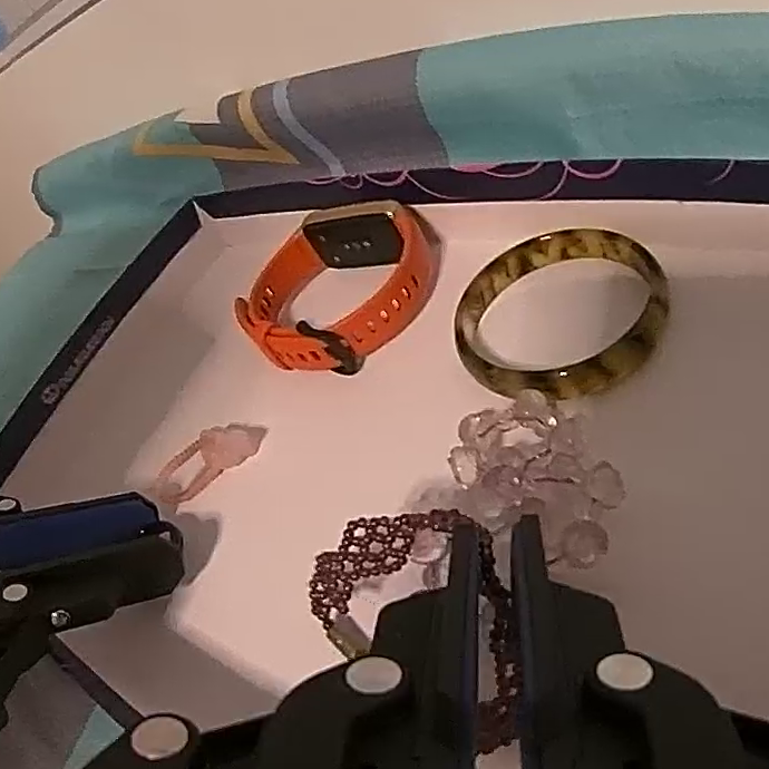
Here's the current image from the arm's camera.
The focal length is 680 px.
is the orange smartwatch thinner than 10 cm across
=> Yes.
